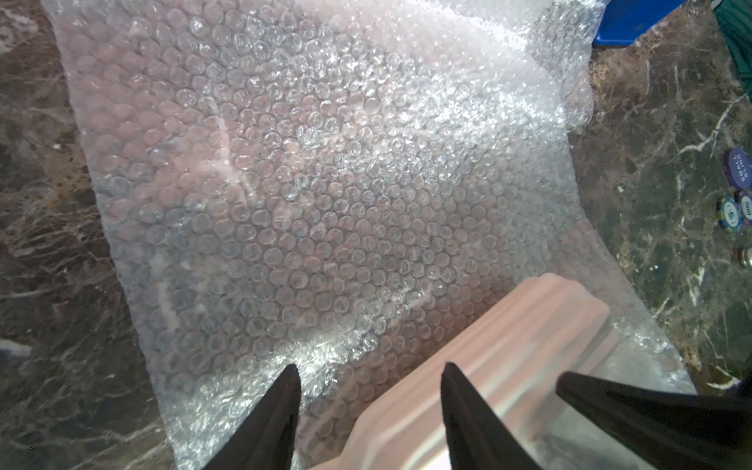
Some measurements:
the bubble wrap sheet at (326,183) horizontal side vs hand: left
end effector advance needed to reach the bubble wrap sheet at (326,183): 9.5 centimetres
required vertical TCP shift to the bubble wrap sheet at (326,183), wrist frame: up: 3.7 centimetres
